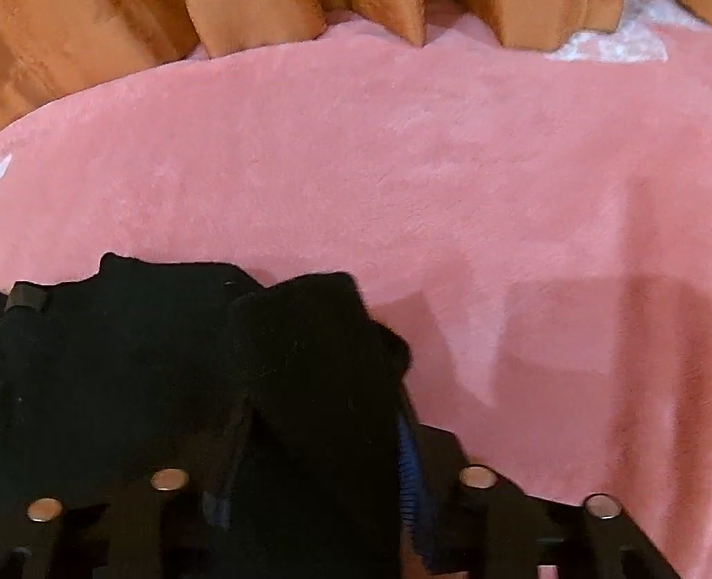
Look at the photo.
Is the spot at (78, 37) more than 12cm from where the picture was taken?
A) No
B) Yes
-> B
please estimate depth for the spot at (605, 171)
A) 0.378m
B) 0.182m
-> B
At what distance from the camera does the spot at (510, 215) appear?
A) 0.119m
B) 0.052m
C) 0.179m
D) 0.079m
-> C
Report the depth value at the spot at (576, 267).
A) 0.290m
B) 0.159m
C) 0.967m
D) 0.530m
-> B
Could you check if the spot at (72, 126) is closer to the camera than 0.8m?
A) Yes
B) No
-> A
